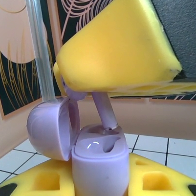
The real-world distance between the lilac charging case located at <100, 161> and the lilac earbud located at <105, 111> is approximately 0.8 inches.
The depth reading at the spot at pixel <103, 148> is 2.9 inches.
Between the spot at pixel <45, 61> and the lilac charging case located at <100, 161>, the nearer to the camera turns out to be the lilac charging case located at <100, 161>.
